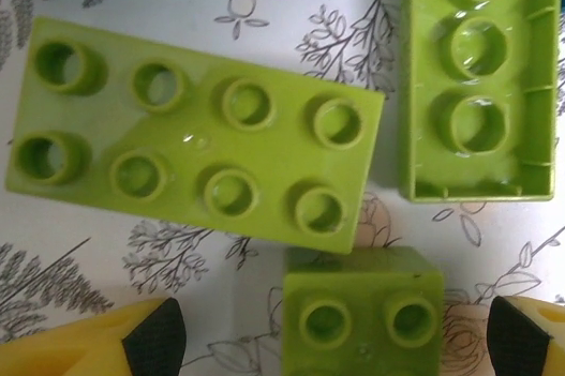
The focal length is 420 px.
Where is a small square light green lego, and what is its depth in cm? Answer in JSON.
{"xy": [363, 336], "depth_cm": 7.9}
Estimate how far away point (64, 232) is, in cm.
9.2
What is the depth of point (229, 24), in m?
0.09
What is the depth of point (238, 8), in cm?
9.3
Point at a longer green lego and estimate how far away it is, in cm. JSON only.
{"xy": [196, 136], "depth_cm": 7.3}
